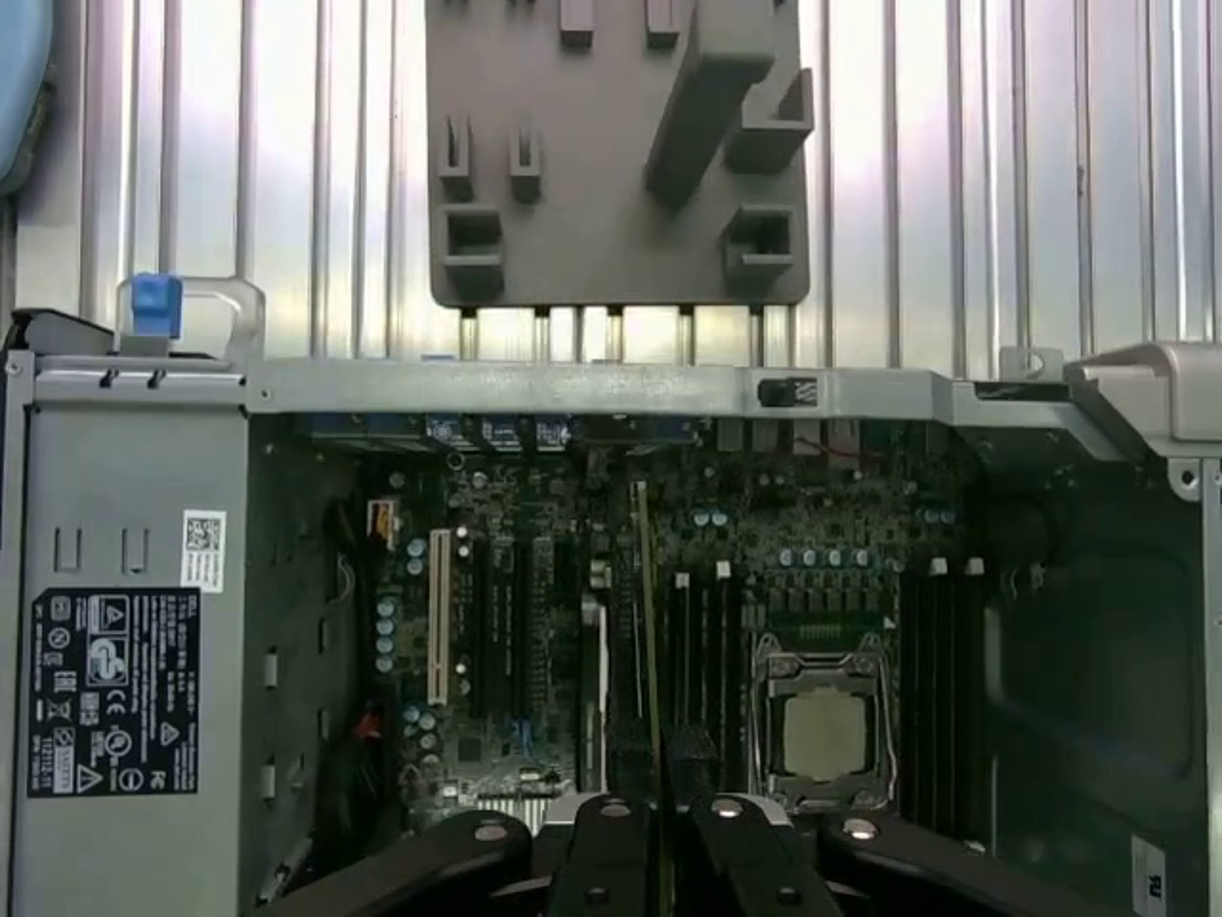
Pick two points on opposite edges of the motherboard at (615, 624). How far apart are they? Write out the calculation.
True size ~ 27.5 cm
Opposite edges: (375, 624), (902, 624)
Size in the image = 902 - 375 = 527 px
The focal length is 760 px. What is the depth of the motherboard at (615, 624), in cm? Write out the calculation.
Distance from the camera = focal length * true size / size in the image = 760 * 27.5 / 527 = 39.7 cm
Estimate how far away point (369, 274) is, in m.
0.406
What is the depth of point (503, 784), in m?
0.384
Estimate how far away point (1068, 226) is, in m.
0.440
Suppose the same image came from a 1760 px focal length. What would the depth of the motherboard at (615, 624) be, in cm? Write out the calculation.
Distance from the camera = focal length * true size / size in the image = 1760 * 27.5 / 527 = 91.8 cm
